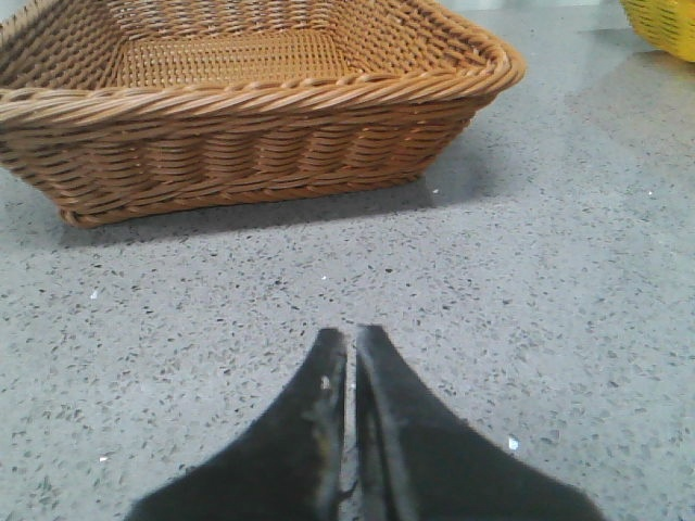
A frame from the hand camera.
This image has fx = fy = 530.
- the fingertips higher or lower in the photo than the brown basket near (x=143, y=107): lower
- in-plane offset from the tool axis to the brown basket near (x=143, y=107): left 0.07 m, up 0.05 m
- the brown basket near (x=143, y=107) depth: 0.19 m
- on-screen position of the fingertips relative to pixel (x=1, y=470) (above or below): above
